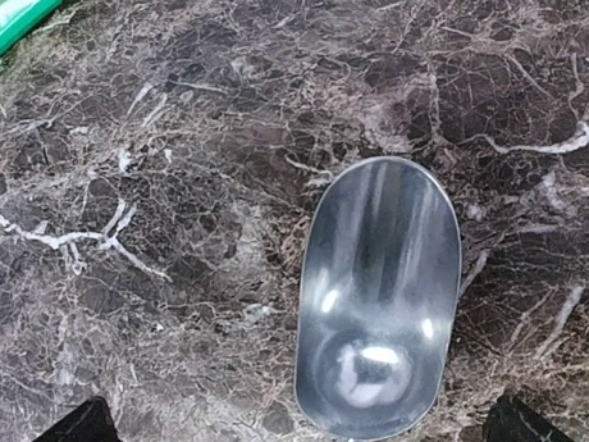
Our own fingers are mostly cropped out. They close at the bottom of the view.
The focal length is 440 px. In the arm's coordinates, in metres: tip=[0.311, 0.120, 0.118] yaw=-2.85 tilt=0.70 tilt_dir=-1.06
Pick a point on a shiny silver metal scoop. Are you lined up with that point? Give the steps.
Shiny silver metal scoop: at (383, 253)
Going straight down, the gripper lands at: (333, 381)
Gap right in the image ≈ 0.020 m
Gap up in the image ≈ 0.048 m
Image right, in the arm's axes = (cos(yaw), sin(yaw)) = (cos(-2.85), sin(-2.85)) = (-0.958, -0.287)
Image up, in the arm's axes = (-sin(yaw), cos(yaw)) = (0.287, -0.958)
Move = gap right * image right + gap up * image up = 0.020 * (-0.958, -0.287) + 0.048 * (0.287, -0.958) = (-0.005, -0.052) m
New position = tip + move = (0.311, 0.120) + (-0.005, -0.052) = (0.306, 0.068) m
Length of the move = sqrt((-0.005)^2 + (-0.052)^2) = 0.052 m
Lined up (within 0.02 m)? 0.052 >= 0.02, so no
